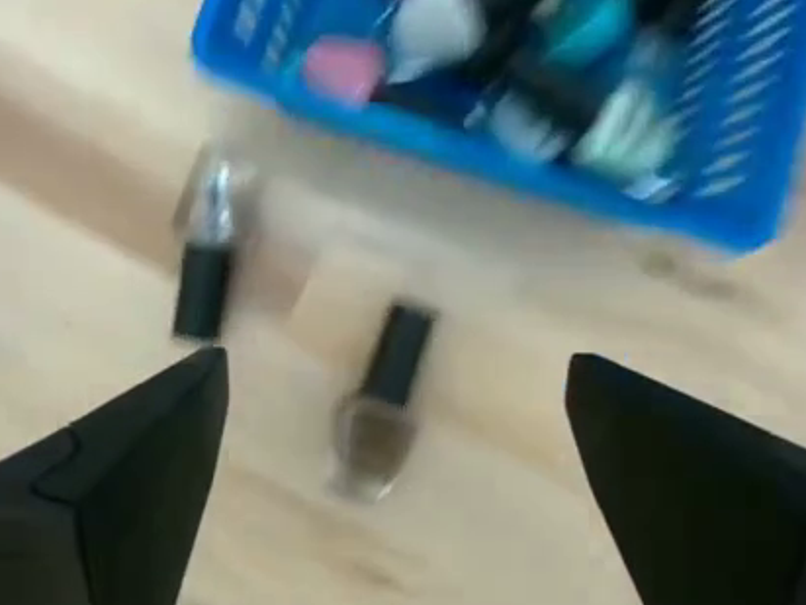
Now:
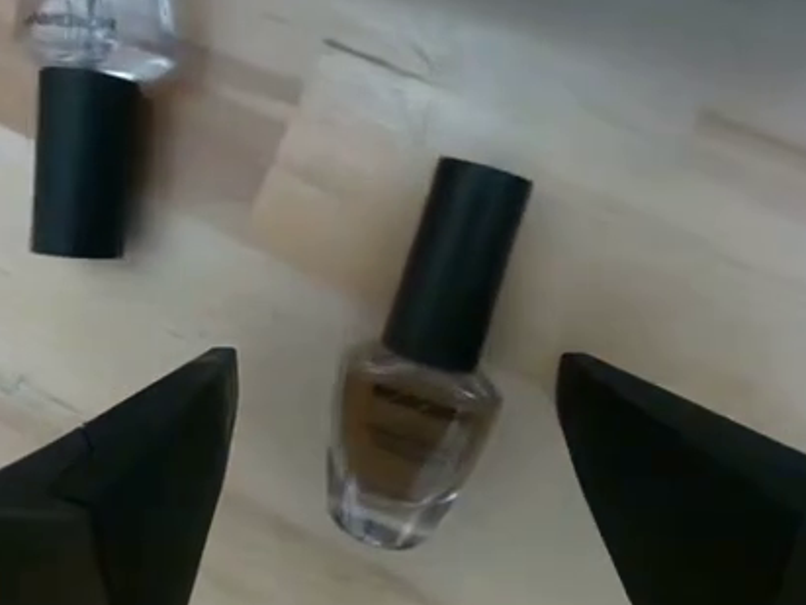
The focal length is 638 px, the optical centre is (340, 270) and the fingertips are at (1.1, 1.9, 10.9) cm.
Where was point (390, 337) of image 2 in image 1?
[366, 387]
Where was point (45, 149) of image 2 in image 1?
[186, 282]
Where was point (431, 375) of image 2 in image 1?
[385, 408]
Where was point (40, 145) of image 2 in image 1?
[182, 280]
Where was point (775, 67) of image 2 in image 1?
[556, 265]
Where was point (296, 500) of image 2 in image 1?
[304, 481]
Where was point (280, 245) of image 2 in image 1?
[304, 338]
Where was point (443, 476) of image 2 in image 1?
[390, 462]
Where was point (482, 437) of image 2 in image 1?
[410, 444]
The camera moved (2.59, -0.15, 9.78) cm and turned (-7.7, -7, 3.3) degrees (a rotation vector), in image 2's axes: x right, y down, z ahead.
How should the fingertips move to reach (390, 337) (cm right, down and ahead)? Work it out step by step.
Match in image 1: (366, 387)
Lens distortion: small
With the camera's turn undone = (366, 387) rotated by (7.7, 7, -3.3) degrees = (448, 297)
Disparity in x = 448 − 390 = 58 px
Pixels from centre = 448 − 340 = 108 px
Depth = (focal length × move right − pixels from centre × move ahead) / disparity = (638 × 2.59 − 108 × 9.78) / 58 = (1652.42 − 1056.24) / 58 = 596.18 / 58 = 10.3 cm
Right of the camera = (x − centre x) × depth / focal length = (390 − 340) × 10.3 / 638 = 0.8 cm
Down from the camera = (y − centre y) × depth / focal length = (337 − 270) × 10.3 / 638 = 1.1 cm
Offset = (right, down, depth) − fingertips = (0.8, 1.1, 10.3) − (1.1, 1.9, 10.9) = (-0.3, -0.8, -0.6) cm
Between the fingers? yes
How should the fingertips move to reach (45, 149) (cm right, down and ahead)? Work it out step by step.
Match in image 1: (186, 282)
Lens distortion: small
With the camera's turn undone = (186, 282) rotated by (7.7, 7, -3.3) degrees = (264, 203)
Disparity in x = 264 − 45 = 219 px
Pixels from centre = 264 − 340 = -76 px
Depth = (focal length × move right − pixels from centre × move ahead) / disparity = (638 × 2.59 − (-76) × 9.78) / 219 = (1652.42 − (-743.28)) / 219 = 2395.7 / 219 = 10.9 cm
Right of the camera = (x − centre x) × depth / focal length = (45 − 340) × 10.9 / 638 = -5.0 cm
Down from the camera = (y − centre y) × depth / focal length = (149 − 270) × 10.9 / 638 = -2.1 cm
Offset = (right, down, depth) − fingertips = (-5.0, -2.1, 10.9) − (1.1, 1.9, 10.9) = (-6.1, -4.0, 0.0) cm
Between the fingers? no
